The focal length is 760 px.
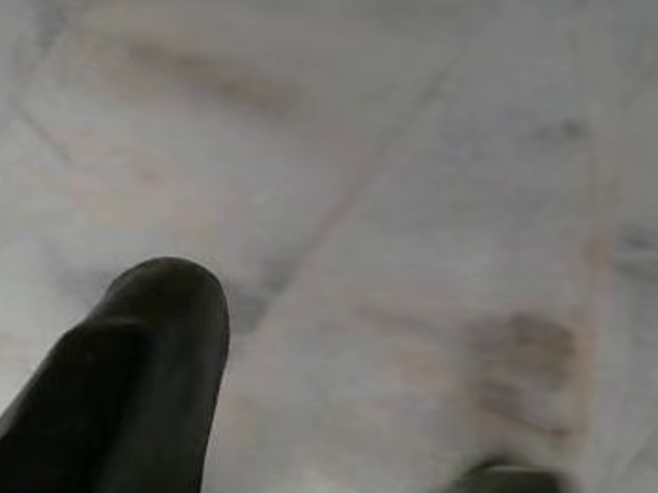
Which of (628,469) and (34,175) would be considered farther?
(34,175)

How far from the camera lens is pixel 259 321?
0.667 metres

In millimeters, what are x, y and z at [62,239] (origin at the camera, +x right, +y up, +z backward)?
(-243, 6, -706)

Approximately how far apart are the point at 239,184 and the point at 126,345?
2.035 ft

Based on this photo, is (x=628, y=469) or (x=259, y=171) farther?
(x=259, y=171)

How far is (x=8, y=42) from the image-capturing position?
73.8 centimetres

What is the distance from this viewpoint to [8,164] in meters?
0.724

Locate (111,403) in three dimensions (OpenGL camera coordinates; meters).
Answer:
(-0.019, -0.014, -0.066)

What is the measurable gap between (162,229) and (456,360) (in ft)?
0.940

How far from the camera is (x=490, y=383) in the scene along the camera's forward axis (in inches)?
24.84

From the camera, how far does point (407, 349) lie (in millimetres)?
645

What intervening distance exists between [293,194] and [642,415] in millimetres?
350

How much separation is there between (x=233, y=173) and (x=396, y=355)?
0.217 meters

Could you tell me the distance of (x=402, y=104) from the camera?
668mm

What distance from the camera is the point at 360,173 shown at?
667 millimetres

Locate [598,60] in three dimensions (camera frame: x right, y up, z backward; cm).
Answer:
(23.4, 16.0, -64.5)

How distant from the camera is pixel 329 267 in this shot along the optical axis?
0.661 m

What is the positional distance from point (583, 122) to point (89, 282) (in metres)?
0.461

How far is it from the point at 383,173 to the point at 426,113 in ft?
0.213

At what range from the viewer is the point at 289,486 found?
2.126 ft
